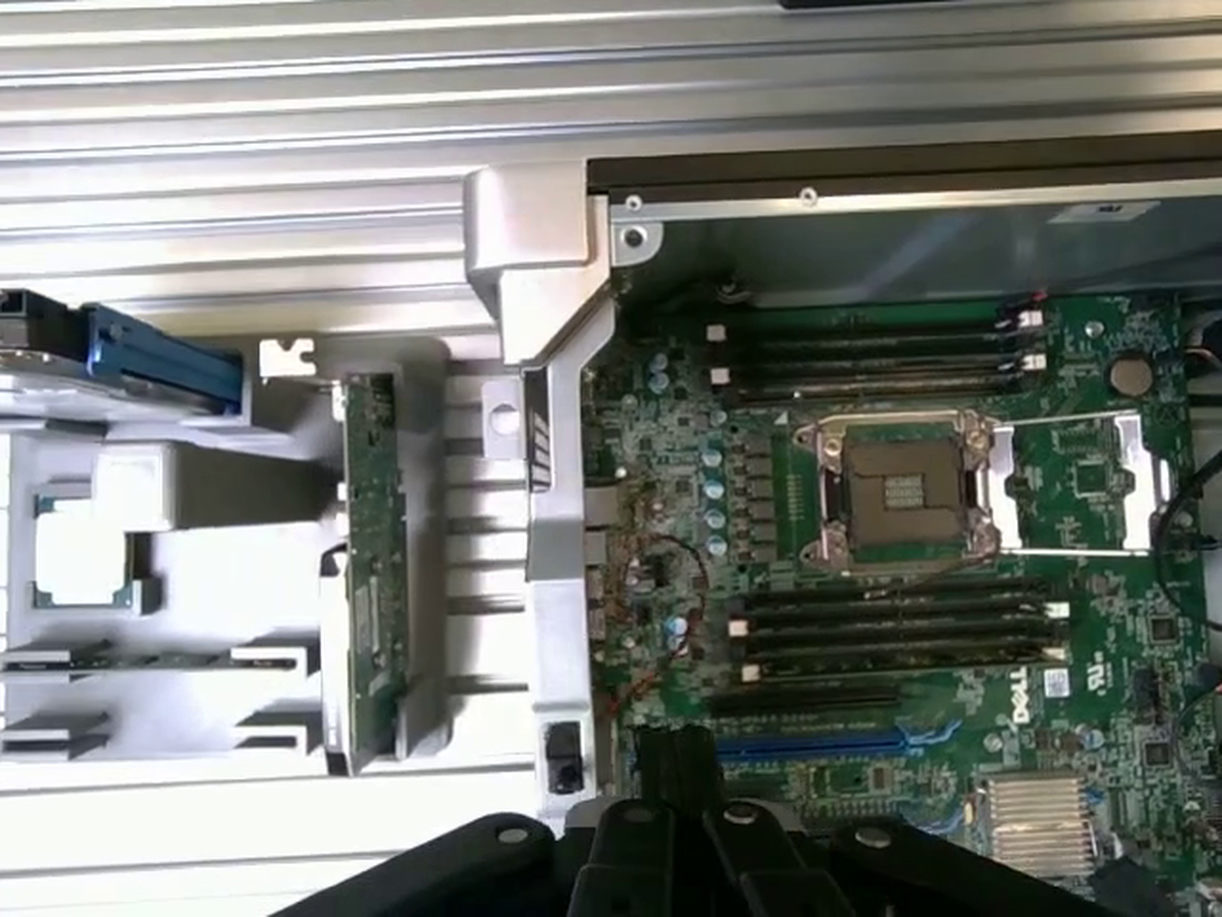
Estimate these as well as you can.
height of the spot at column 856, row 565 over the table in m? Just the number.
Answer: 0.018
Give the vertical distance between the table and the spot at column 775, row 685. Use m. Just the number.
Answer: 0.016
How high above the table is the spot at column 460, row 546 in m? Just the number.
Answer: 0.000
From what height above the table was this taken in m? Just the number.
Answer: 0.377
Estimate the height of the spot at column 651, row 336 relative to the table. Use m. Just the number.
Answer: 0.018
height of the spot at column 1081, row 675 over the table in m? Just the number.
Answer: 0.015
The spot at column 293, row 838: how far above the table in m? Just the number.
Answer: 0.000
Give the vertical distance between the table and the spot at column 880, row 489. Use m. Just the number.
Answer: 0.019
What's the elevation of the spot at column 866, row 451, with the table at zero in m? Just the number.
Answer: 0.020
